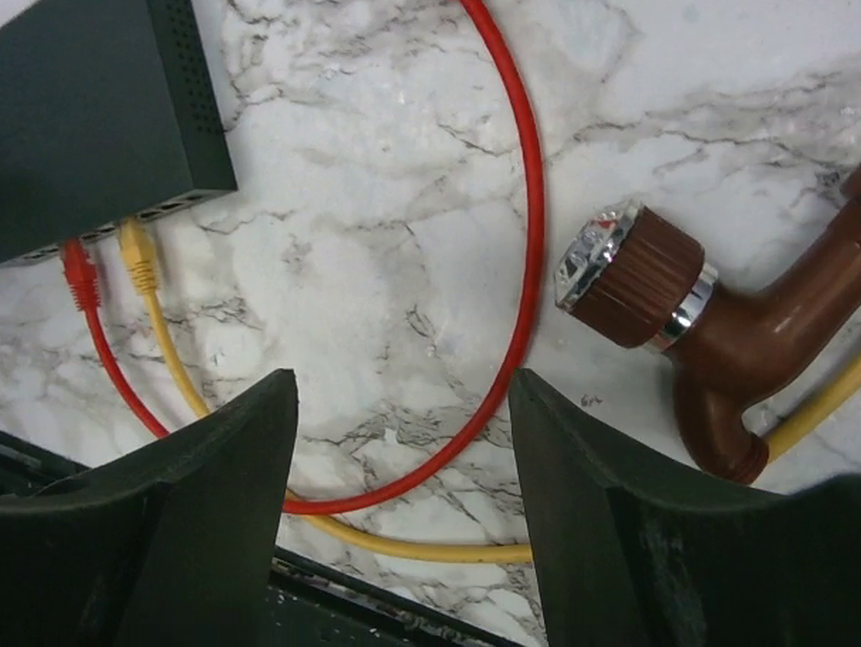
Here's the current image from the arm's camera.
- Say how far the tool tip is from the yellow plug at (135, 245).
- About 16.9cm
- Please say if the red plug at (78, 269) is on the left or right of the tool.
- Left
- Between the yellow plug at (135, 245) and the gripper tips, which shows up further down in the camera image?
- The gripper tips
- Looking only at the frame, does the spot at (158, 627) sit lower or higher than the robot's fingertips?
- Lower
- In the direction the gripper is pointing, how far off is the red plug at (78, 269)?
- About 11.0cm
